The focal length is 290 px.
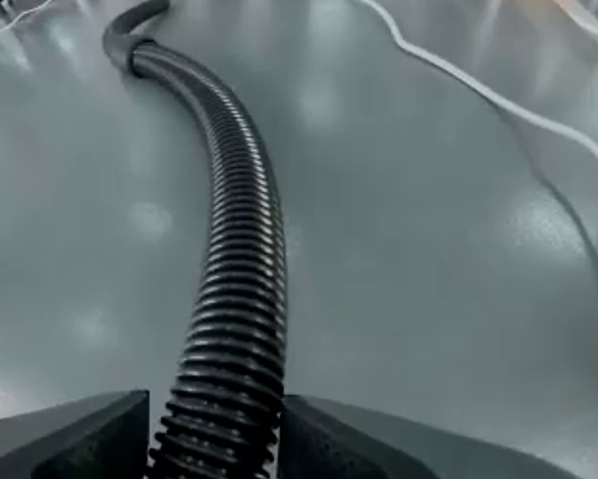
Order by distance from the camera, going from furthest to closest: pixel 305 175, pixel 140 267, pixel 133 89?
1. pixel 133 89
2. pixel 305 175
3. pixel 140 267

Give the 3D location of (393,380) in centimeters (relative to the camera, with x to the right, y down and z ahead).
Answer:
(5.1, 6.9, 14.0)

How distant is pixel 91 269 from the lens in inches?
6.55

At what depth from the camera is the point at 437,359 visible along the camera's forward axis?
0.146 metres

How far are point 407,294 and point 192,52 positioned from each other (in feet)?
1.172

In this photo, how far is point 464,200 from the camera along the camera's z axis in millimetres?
197

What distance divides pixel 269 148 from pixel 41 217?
20.9 cm

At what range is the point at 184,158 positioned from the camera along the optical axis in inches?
8.55

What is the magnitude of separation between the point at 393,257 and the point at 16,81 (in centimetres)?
71.9

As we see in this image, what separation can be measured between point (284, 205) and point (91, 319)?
0.148m

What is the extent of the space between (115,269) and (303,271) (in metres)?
0.124

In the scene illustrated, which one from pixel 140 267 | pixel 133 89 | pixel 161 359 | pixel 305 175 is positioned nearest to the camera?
pixel 161 359

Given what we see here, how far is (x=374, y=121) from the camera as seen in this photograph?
235mm

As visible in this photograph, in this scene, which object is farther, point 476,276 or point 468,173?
point 468,173

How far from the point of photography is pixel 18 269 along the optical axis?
0.164 m

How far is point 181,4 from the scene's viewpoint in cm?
43.5

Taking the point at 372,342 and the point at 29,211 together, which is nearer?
the point at 372,342

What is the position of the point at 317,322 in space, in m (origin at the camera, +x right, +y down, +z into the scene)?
(0.011, 0.044, 0.154)

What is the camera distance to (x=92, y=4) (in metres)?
0.580

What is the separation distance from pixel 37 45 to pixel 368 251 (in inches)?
35.91

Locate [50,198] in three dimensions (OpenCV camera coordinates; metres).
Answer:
(-0.221, -0.043, 0.202)

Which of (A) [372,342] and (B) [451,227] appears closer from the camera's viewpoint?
(A) [372,342]

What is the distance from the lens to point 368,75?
0.271 m
